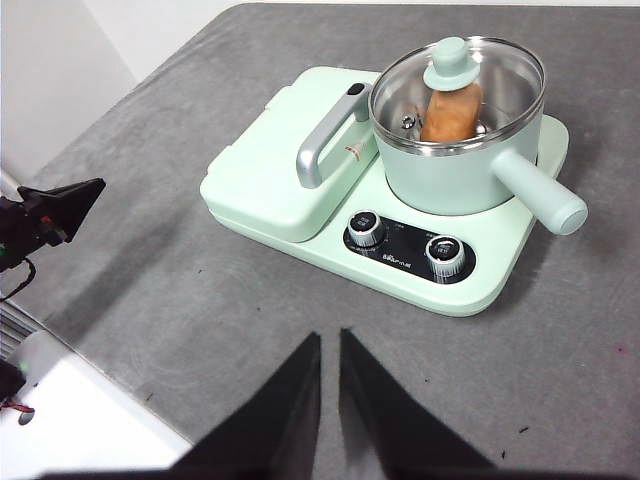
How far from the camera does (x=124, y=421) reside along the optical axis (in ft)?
1.521

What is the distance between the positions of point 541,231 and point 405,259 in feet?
0.507

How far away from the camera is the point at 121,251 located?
62.6 cm

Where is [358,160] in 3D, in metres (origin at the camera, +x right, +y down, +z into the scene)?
(0.033, -0.086, 0.496)

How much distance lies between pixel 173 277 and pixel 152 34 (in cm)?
97.2

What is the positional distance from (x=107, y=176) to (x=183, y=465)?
0.777m

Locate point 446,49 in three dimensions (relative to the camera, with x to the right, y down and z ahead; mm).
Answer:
(98, -158, 377)

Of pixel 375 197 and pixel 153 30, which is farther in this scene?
pixel 153 30

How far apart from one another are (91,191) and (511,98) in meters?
0.456

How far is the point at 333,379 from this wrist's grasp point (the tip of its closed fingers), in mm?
325

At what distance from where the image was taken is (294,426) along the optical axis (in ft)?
0.266

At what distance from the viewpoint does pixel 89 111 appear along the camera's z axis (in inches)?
55.30

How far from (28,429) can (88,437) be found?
84mm

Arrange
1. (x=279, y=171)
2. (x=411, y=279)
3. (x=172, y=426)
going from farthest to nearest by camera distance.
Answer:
(x=279, y=171)
(x=172, y=426)
(x=411, y=279)

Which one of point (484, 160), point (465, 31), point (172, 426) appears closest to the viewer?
point (484, 160)

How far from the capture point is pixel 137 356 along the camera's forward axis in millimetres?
510

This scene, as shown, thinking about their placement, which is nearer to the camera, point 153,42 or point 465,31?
point 465,31

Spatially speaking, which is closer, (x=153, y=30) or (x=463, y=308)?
(x=463, y=308)

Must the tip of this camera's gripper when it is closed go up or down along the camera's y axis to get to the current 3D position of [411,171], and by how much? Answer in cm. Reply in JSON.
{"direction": "up", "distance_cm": 9.1}

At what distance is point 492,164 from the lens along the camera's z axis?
1.258ft

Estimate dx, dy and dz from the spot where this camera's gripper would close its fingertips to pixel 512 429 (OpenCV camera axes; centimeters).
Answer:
(14.7, 12.4, 24.0)

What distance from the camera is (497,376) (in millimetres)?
391

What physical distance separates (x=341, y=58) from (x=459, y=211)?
1.508 ft

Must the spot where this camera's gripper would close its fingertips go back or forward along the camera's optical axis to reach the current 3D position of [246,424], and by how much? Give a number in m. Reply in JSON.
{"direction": "back", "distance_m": 0.045}

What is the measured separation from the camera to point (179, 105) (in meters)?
0.828

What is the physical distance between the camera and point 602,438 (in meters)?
0.343

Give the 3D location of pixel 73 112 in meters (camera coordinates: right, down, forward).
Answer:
(-0.770, -0.382, 1.371)
